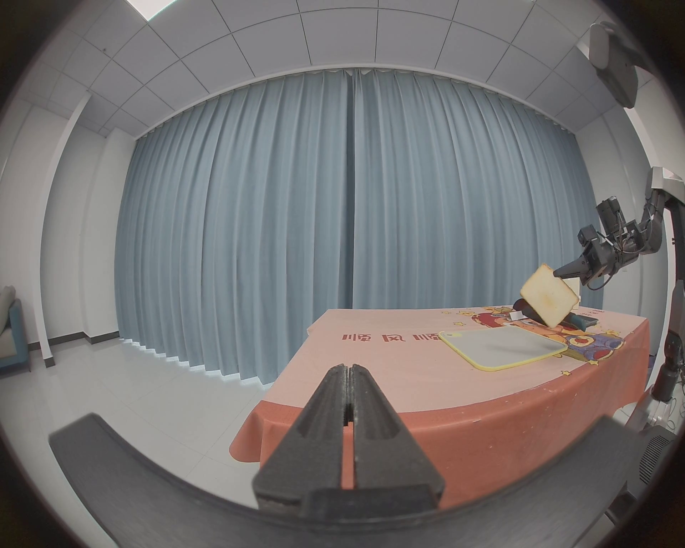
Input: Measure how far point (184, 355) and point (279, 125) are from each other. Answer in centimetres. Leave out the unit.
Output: 216.1
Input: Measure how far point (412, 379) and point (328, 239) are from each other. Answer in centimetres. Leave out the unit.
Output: 104.0
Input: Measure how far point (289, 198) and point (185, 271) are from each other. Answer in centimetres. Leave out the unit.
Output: 107.5
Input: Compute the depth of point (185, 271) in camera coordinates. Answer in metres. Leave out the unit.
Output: 1.258
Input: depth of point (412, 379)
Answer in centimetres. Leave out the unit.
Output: 24.4
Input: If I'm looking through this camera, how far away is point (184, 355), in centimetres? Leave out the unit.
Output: 126.1
